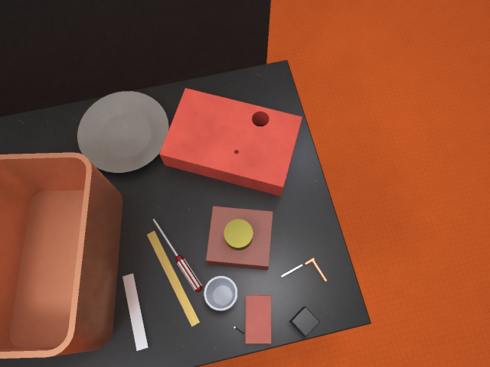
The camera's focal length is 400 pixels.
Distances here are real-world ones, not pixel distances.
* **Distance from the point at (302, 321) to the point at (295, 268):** 3.4 in
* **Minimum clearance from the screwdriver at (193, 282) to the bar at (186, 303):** 0.3 in
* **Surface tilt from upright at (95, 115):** 61°
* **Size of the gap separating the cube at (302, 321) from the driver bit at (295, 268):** 2.2 in
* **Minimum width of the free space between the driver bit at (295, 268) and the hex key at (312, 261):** 0.2 in
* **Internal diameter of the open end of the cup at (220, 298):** 1.8 in
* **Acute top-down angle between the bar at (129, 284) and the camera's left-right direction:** 73°
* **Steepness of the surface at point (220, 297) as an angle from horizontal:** 0°
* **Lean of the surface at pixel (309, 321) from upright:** 90°
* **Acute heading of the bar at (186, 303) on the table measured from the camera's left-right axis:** 61°
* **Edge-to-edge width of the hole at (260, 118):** 1.2 in
